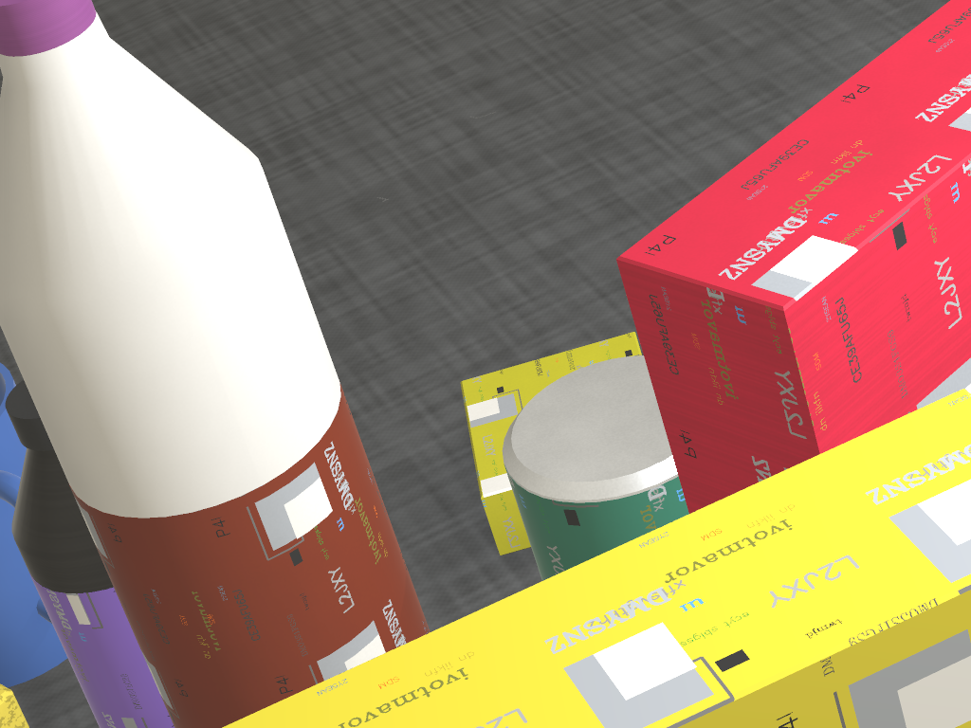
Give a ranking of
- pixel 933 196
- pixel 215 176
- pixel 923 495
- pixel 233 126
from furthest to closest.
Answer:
pixel 233 126 → pixel 215 176 → pixel 933 196 → pixel 923 495

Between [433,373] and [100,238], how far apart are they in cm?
37.6

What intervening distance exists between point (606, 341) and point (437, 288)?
0.464 feet

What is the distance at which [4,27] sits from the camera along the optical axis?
30.28 inches

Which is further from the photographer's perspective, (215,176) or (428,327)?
(428,327)

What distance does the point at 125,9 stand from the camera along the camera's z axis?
5.015 ft

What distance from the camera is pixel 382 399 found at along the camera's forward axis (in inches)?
44.75

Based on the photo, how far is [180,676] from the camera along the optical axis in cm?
86.6

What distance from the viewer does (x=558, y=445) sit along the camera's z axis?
88.0 centimetres

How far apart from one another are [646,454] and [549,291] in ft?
1.029

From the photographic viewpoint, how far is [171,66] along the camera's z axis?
1.453 meters

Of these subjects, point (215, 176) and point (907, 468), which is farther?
point (215, 176)

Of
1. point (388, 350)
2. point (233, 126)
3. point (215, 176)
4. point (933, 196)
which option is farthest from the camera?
point (233, 126)

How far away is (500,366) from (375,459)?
0.069 metres

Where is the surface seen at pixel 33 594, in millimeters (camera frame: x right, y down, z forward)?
(-166, 85, 1030)

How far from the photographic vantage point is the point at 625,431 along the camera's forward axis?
0.876 meters

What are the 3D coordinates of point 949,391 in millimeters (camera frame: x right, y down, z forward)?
(127, 7, 769)

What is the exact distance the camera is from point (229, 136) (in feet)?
2.678

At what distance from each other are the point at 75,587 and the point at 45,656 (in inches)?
5.17

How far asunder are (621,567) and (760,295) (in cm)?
19.8

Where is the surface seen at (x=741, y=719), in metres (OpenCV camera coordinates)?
(0.046, 0.063, 0.499)

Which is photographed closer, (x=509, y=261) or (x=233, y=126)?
(x=509, y=261)

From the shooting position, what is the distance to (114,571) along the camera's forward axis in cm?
85.5
